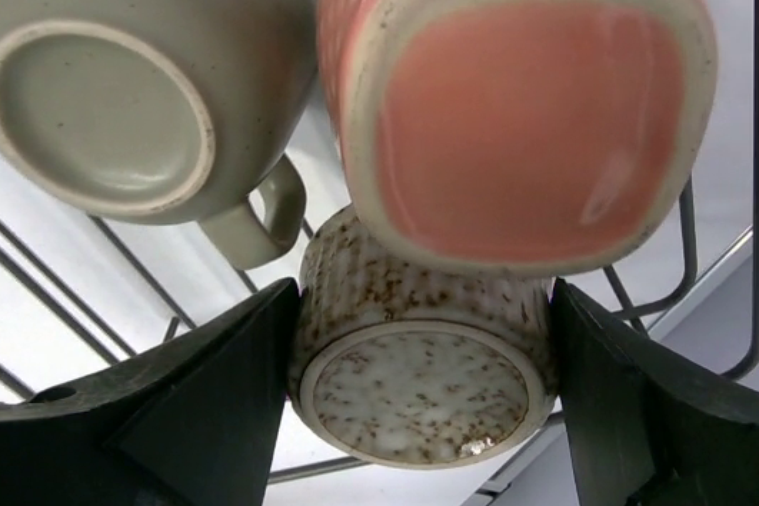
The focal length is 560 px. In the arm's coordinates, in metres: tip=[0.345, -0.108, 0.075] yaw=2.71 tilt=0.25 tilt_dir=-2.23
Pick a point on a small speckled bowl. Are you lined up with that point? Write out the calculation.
Small speckled bowl: pixel (422, 368)
Where the gripper would land: (424, 292)
Offset right in the image ≈ -0.001 m
Offset up in the image ≈ 0.006 m, ignoring height (the point only appears below the landing spot because of the viewpoint)
Image right, in the arm's axes = (cos(yaw), sin(yaw)) = (cos(2.71), sin(2.71)) = (-0.908, 0.418)
Image up, in the arm's axes = (-sin(yaw), cos(yaw)) = (-0.418, -0.908)
Move = offset right × image right + offset up × image up = -0.001 × (-0.908, 0.418) + 0.006 × (-0.418, -0.908) = (-0.002, -0.006) m
Target = tip + move = (0.345, -0.108) + (-0.002, -0.006) = (0.343, -0.114) m
Distance to move = √((-0.002)² + (-0.006)²) = 0.006 m
Lined up (within 0.02 m)? 0.006 < 0.02, so yes
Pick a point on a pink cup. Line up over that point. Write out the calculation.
Pink cup: pixel (516, 39)
Where the gripper would land: (424, 292)
Offset right in the image ≈ 0.011 m
Offset up in the image ≈ 0.084 m
Image right, in the arm's axes = (cos(yaw), sin(yaw)) = (cos(2.71), sin(2.71)) = (-0.908, 0.418)
Image up, in the arm's axes = (-sin(yaw), cos(yaw)) = (-0.418, -0.908)
Move = offset right × image right + offset up × image up = 0.011 × (-0.908, 0.418) + 0.084 × (-0.418, -0.908) = (-0.045, -0.072) m
Target = tip + move = (0.345, -0.108) + (-0.045, -0.072) = (0.300, -0.180) m
Distance to move = √((-0.045)² + (-0.072)²) = 0.085 m
Lined up already (within 0.02 m)? 0.085 ≥ 0.02, so no
